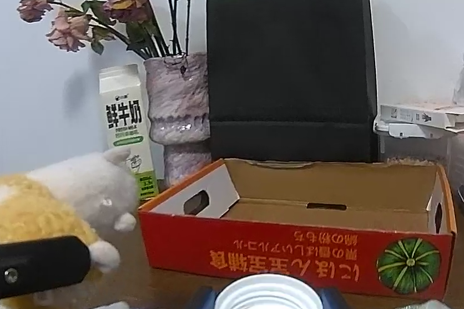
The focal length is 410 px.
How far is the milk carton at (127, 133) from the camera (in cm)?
68.7
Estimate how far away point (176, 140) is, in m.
0.66
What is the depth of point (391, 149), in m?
0.58
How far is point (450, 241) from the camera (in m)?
0.34
